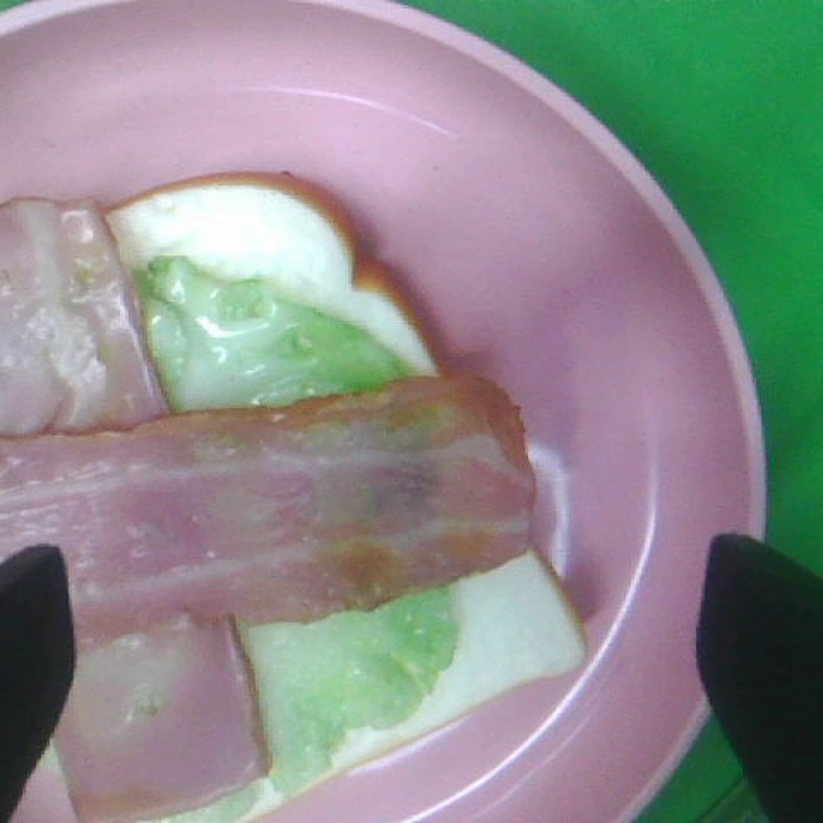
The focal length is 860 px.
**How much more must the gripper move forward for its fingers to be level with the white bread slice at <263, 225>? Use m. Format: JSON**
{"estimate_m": 0.064}

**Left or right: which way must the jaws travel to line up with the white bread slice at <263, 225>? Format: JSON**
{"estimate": "left"}

